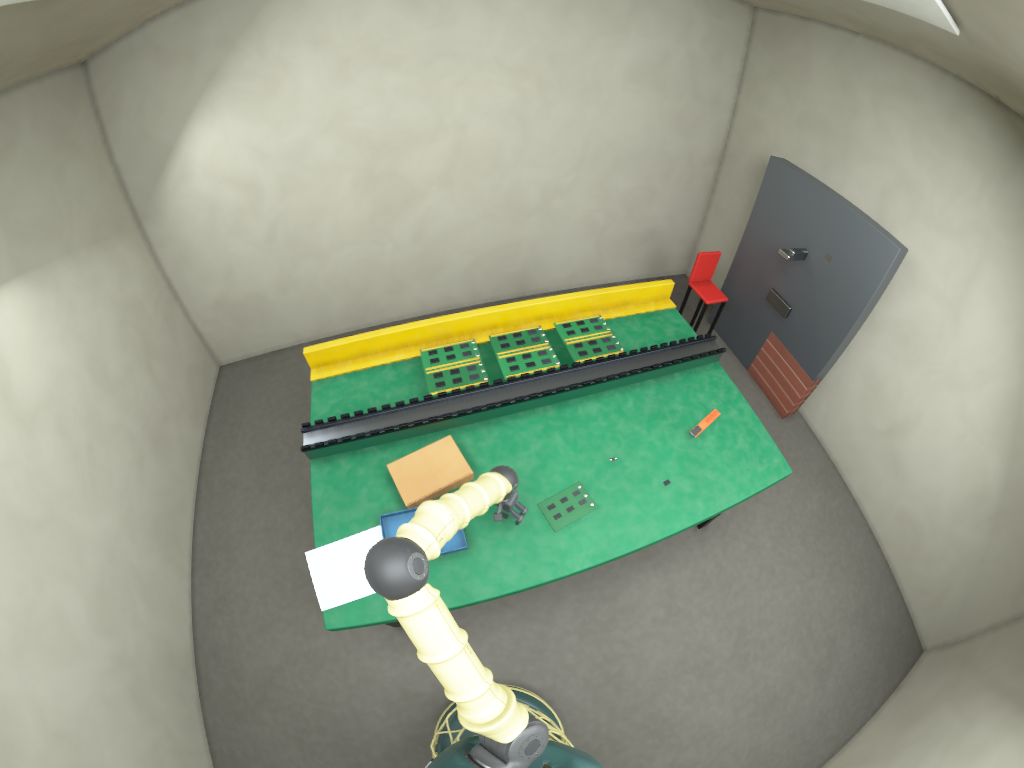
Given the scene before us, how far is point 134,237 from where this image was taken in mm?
1555

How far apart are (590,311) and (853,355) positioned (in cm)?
189.1

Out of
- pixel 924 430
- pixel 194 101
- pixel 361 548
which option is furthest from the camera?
pixel 924 430

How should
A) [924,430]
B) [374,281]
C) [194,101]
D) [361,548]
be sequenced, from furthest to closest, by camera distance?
[374,281]
[924,430]
[194,101]
[361,548]

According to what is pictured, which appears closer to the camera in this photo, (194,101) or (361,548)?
(361,548)

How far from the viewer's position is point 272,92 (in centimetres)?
145.2

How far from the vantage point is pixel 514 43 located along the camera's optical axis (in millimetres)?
1663

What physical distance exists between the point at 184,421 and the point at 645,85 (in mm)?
3888

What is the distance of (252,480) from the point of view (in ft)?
6.831

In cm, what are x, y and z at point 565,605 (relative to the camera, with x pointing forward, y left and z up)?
(173.2, -26.6, -110.3)

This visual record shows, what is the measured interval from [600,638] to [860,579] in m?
1.863

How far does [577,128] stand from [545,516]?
2.352 metres

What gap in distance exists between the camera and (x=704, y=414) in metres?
1.556

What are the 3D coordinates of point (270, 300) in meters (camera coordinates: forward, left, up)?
(2.461, 1.770, 0.612)

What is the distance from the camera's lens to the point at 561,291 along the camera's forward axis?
3279 mm

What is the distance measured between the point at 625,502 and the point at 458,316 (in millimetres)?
1053

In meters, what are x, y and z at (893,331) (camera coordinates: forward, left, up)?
(1.572, -2.322, 0.320)

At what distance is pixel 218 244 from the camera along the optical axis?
198.5cm

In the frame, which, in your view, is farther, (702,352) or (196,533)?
(196,533)

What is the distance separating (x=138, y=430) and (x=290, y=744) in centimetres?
188.4

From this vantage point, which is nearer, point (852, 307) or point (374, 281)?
point (852, 307)

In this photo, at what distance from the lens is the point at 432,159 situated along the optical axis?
212.3cm

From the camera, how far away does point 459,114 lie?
76.52 inches
